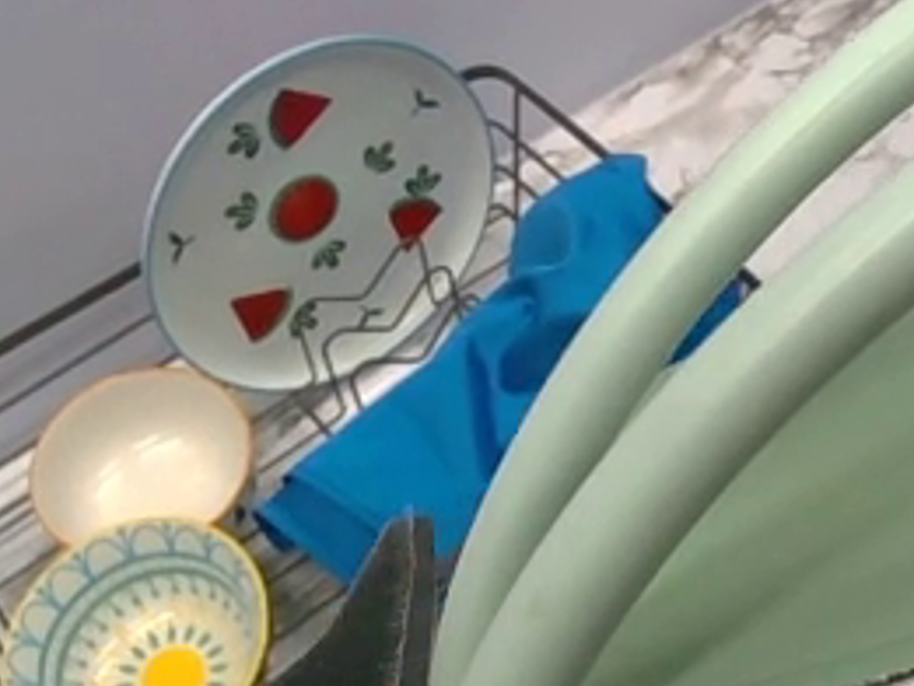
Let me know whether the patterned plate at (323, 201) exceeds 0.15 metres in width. Yes
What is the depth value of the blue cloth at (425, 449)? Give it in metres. It's about 0.653 metres away.
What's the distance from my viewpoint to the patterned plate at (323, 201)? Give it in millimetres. Estimated at 725 millimetres.
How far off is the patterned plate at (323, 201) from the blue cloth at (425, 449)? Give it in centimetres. approx 15.9 centimetres
